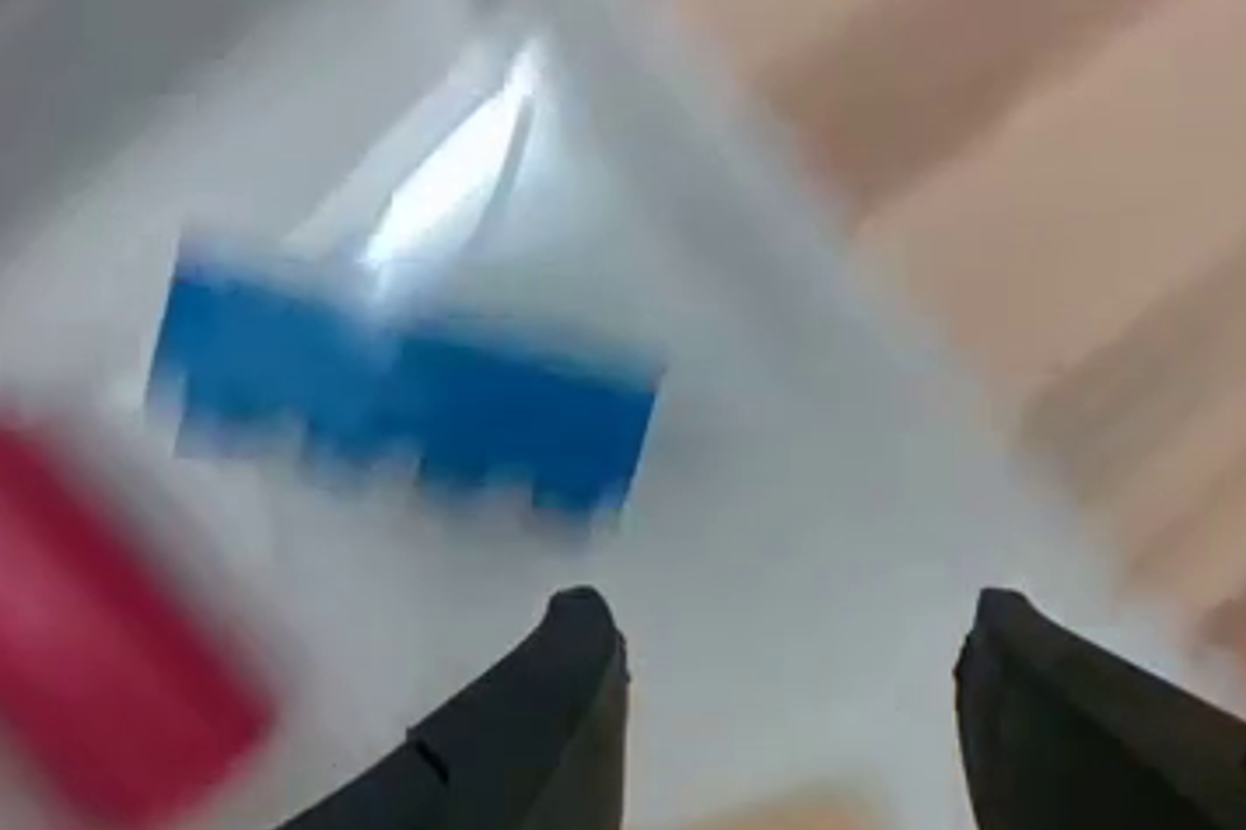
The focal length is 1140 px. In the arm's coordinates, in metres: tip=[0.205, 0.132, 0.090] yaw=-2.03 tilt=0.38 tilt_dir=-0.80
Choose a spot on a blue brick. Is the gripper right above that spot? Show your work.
Blue brick: at (404, 383)
Spot straight below the gripper: (679, 569)
Offset right in the picture ≈ -0.042 m
Offset up in the picture ≈ 0.028 m
Picture right, in the arm's axes = (cos(yaw), sin(yaw)) = (cos(-2.03), sin(-2.03)) = (-0.443, -0.896)
Picture up, in the arm's axes = (-sin(yaw), cos(yaw)) = (0.896, -0.443)
Move = offset right × picture right + offset up × picture up = -0.042 × (-0.443, -0.896) + 0.028 × (0.896, -0.443) = (0.044, 0.025) m
Goal = tip + move = (0.205, 0.132) + (0.044, 0.025) = (0.249, 0.157) m
Length of the move = √(0.044² + 0.025²) = 0.051 m
Lined up (within 0.02 m)? 0.051 ≥ 0.02, so no
